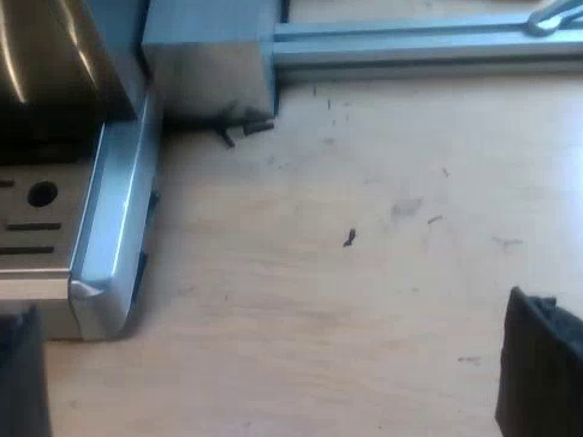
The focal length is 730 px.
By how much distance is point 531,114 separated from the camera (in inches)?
20.38

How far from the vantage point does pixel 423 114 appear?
52.8cm

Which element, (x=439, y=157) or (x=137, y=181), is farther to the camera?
(x=439, y=157)

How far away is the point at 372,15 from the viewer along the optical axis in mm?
586

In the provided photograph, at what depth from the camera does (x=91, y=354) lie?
458 mm

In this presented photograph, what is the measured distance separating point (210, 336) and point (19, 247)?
12.7 cm

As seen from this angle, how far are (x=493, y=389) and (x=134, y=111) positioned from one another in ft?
0.91

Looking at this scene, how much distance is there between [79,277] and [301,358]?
0.14 meters

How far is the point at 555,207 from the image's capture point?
478mm

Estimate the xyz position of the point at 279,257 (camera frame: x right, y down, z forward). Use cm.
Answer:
(-0.8, 2.6, 48.0)

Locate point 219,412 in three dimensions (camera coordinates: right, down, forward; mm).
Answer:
(-42, 113, 430)

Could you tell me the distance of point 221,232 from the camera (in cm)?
49.4

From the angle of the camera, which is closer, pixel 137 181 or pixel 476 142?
pixel 137 181

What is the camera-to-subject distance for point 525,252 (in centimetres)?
46.3

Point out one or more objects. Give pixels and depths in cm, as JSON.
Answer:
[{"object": "pale wooden tabletop", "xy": [380, 268], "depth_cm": 46.8}]

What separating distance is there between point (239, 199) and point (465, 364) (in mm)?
184

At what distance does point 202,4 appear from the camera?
1.613ft
